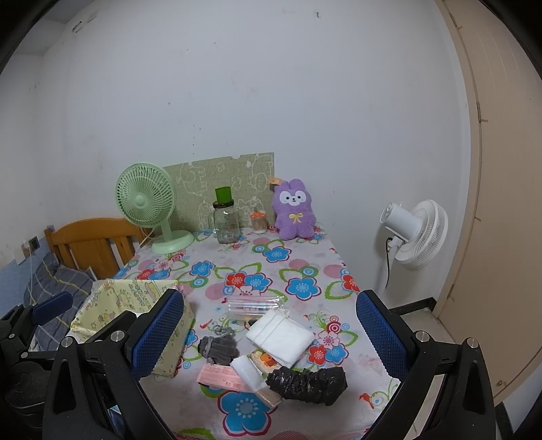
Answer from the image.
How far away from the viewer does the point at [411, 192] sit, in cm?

About 78.3 centimeters.

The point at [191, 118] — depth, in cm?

That's 66.2 centimeters.

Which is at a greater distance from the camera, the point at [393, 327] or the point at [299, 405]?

The point at [299, 405] is the farther one.

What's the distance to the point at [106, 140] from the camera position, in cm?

It's 65.5 centimeters away.

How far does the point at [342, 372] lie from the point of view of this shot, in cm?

Depth: 21.6 centimeters.

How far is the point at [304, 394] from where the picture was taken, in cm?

Close to 20.8 centimeters.

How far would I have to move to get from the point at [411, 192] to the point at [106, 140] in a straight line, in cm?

My estimate is 140.8 centimeters.

